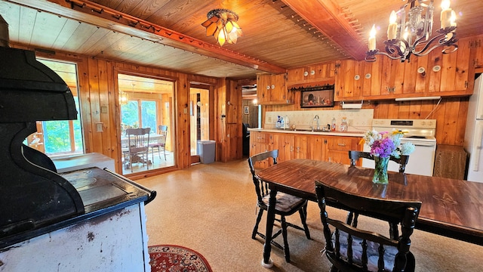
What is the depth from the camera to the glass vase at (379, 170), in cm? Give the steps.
Edge pixels: (381, 157), (380, 184)
Real size across the view ≈ 19.9 cm
Apparent size = √((381 − 380)² + (184 − 157)²) = 27 px
Focal length ≈ 200 px
Depth = focal length × real size ÷ apparent size = 200 × 19.9 ÷ 27 = 147.4 cm
